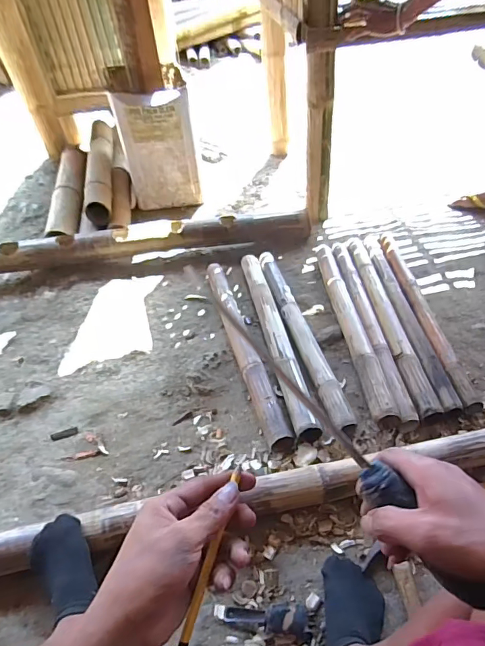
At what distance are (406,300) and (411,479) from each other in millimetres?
931

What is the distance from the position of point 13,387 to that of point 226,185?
40.42 inches

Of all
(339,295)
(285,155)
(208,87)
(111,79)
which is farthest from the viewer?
(208,87)

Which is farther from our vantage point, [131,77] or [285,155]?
[285,155]

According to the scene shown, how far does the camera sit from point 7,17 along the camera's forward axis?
61.56 inches

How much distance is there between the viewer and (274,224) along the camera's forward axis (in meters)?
1.41

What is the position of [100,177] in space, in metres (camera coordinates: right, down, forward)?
(-0.446, -0.455, 1.642)

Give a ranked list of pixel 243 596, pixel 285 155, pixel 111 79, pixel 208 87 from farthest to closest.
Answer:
pixel 208 87
pixel 285 155
pixel 111 79
pixel 243 596

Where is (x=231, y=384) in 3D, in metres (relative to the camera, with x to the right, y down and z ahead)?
(-0.018, 0.153, 1.042)

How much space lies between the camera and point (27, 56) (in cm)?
166.5

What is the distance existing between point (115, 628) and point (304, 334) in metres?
0.87

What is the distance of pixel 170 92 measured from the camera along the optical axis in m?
1.45

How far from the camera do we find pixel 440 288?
1247mm

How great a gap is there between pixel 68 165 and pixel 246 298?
957 mm

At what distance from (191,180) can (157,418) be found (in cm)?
93.0

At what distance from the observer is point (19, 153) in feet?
7.84

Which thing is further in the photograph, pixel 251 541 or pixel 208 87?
pixel 208 87

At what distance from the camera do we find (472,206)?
152.1 centimetres

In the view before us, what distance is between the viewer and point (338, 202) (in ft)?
5.33

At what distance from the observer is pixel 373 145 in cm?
221.6

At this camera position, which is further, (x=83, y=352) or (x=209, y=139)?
(x=209, y=139)

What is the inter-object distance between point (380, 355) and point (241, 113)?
5.400ft

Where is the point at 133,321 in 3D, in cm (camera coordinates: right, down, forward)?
(-27.9, 1.3, 125.4)
